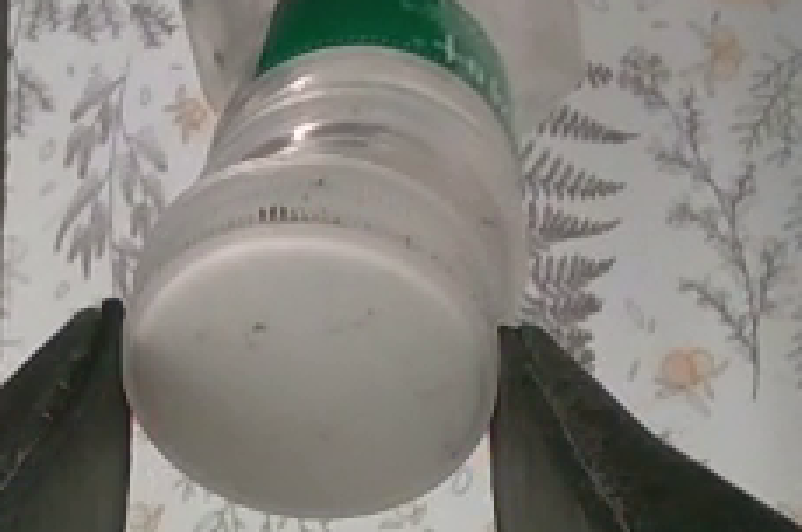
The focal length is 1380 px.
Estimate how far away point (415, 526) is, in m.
0.43
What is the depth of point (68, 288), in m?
0.45
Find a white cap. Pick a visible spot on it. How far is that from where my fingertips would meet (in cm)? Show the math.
Where the fingertips would meet: at (316, 350), depth ≈ 14.9 cm
White cap: at (313, 309), depth ≈ 13.4 cm
Ahead = object depth - fingertip depth = 13.4 - 14.9 = -1.5 cm
Right of the fingertips ≈ 0.0 cm
Down from the fingertips ≈ -0.6 cm
Distance = √(ahead² + right² + down²) = √((-1.5)² + 0.0² + (-0.6)²) = 1.6 cm
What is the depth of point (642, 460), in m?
0.10
